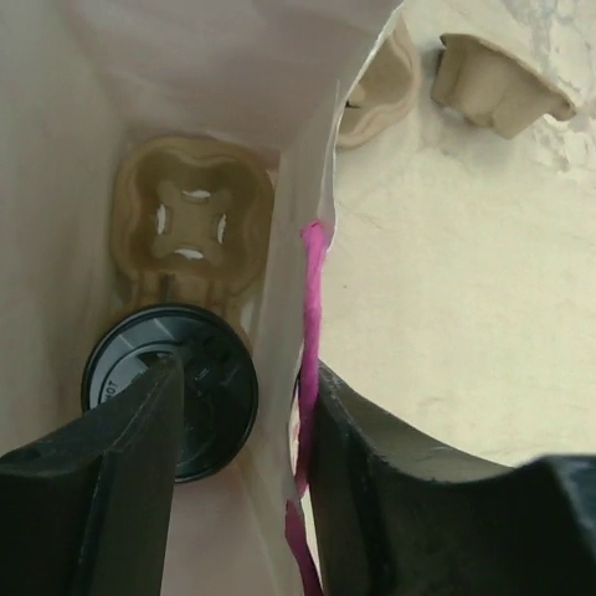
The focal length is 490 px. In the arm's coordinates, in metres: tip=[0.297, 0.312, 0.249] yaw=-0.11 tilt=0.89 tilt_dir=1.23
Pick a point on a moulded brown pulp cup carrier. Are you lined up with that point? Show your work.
Moulded brown pulp cup carrier: at (481, 81)
Spot straight below the gripper: (160, 322)
Offset right in the picture ≈ 0.229 m
Offset up in the picture ≈ 0.182 m
Picture right, in the arm's axes = (cos(yaw), sin(yaw)) = (cos(-0.11), sin(-0.11)) = (0.994, -0.110)
Picture up, in the arm's axes = (-sin(yaw), cos(yaw)) = (0.110, 0.994)
Move = offset right × picture right + offset up × picture up = 0.229 × (0.994, -0.110) + 0.182 × (0.110, 0.994) = (0.248, 0.156) m
Goal = tip + move = (0.297, 0.312) + (0.248, 0.156) = (0.545, 0.468) m
Length of the move = √(0.248² + 0.156²) = 0.293 m
Lined up (within 0.02 m)? 0.293 ≥ 0.02, so no
